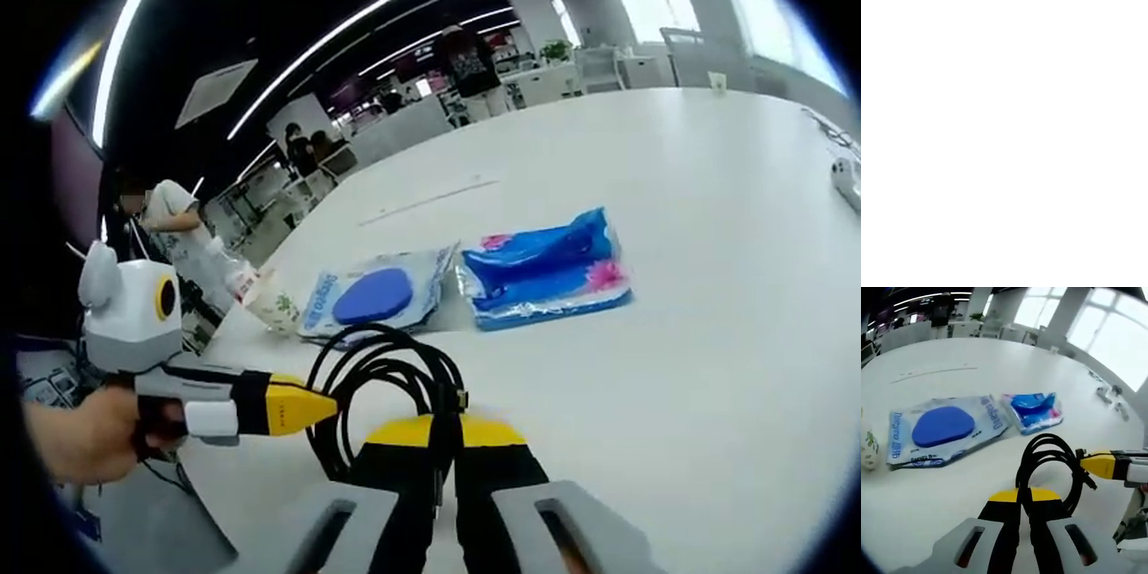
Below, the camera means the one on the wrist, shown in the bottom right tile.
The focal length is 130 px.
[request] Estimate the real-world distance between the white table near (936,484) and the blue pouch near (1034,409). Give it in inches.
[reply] 9.0 inches
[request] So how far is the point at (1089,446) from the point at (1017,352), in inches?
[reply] 24.5 inches
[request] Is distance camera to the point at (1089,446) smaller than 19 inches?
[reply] yes
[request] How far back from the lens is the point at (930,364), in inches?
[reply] 13.6 inches
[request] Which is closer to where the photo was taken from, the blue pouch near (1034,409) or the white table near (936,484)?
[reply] the white table
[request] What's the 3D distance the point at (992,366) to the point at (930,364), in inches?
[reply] 8.9 inches
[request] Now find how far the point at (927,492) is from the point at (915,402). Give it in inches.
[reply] 7.7 inches
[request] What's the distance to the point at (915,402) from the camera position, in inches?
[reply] 8.9 inches
